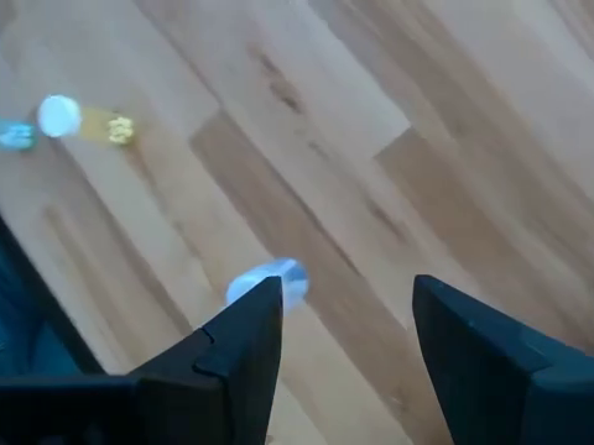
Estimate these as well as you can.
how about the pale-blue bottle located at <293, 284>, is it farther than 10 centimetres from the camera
Yes.

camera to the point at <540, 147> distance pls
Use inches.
About 9.3 inches.

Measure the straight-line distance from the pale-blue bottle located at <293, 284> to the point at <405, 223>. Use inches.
About 3.4 inches.

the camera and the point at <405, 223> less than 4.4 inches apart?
No.

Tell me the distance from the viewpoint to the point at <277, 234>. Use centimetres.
About 29.0 centimetres.

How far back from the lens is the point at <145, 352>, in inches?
About 13.1 inches.

